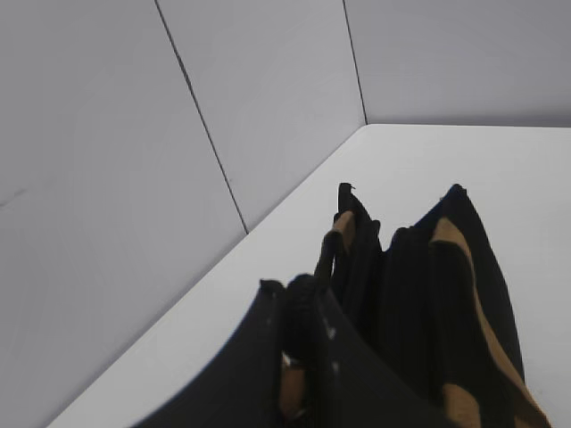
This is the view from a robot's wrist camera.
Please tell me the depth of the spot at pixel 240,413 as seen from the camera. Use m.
About 0.064 metres.
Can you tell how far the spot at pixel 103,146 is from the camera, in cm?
About 53.9 centimetres.
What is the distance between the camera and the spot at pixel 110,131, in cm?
About 54.4 centimetres.
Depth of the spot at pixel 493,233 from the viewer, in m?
About 0.549 metres.
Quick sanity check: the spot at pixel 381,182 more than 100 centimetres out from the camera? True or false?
False.
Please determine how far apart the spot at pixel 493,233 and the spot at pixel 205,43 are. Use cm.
About 47.2 centimetres.
